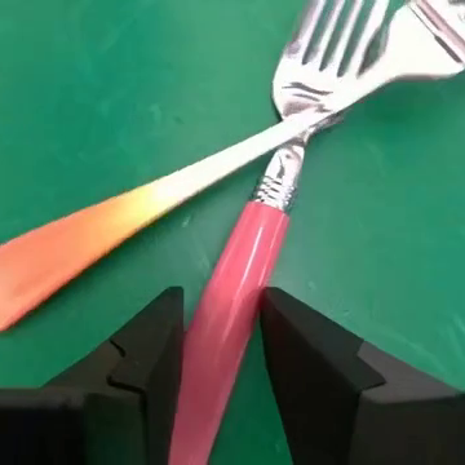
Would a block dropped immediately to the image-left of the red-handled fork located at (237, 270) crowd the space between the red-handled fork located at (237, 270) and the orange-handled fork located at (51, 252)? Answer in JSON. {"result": "yes"}
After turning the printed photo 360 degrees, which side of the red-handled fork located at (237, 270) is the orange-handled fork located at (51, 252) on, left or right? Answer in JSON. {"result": "left"}
